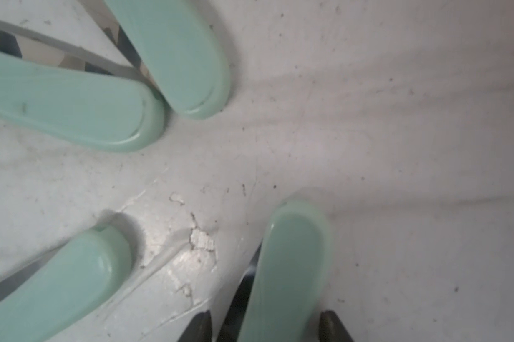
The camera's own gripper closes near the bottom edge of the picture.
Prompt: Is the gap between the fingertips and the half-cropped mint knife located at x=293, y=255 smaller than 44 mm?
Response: Yes.

